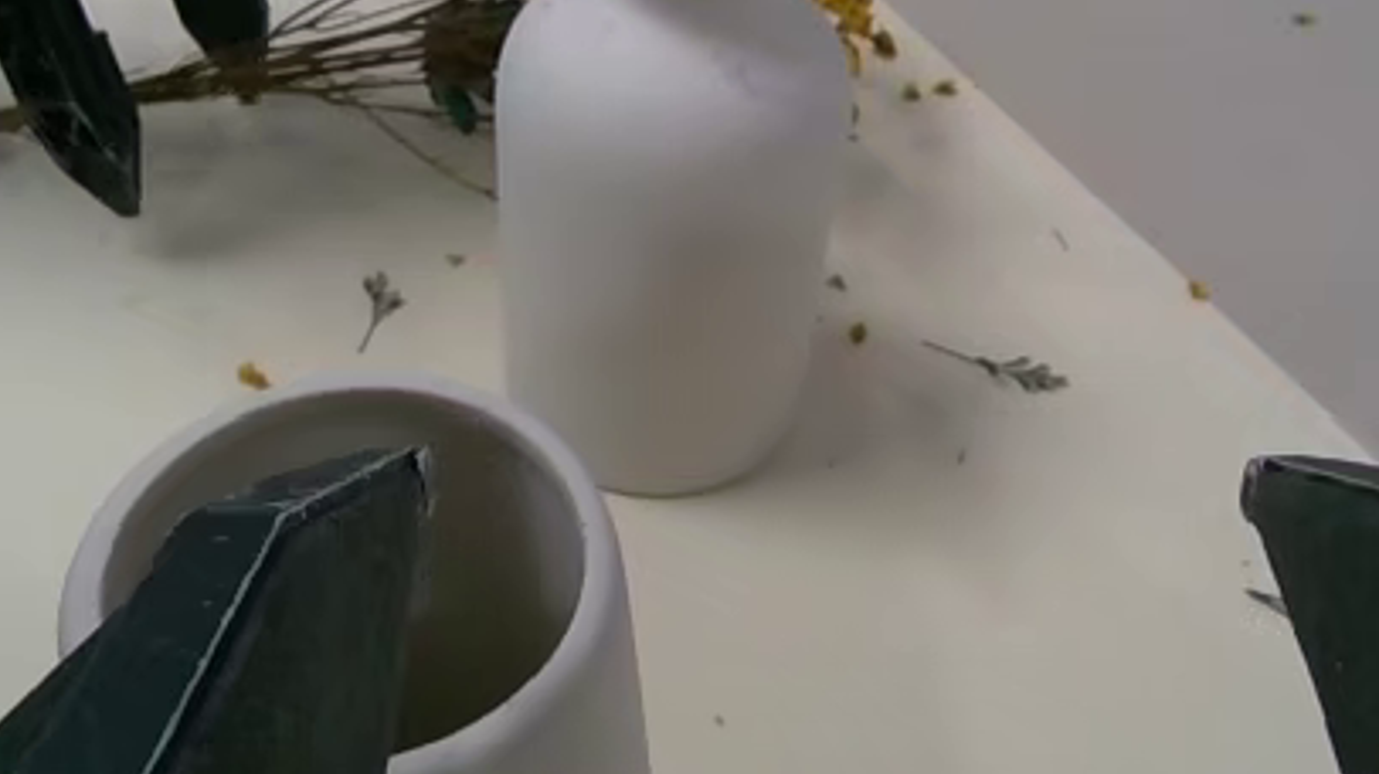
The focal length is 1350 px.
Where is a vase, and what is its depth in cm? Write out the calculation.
Location: (670, 89)
Edge pixels: (500, 166), (837, 166)
Apparent span = 837 − 500 = 337 px
True span ≈ 7.0 cm
Depth = focal length × true span / apparent span = 1350 × 7.0 / 337 = 28.0 cm
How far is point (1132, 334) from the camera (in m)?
0.386
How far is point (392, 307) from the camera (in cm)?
35.8
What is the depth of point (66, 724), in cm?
6.3
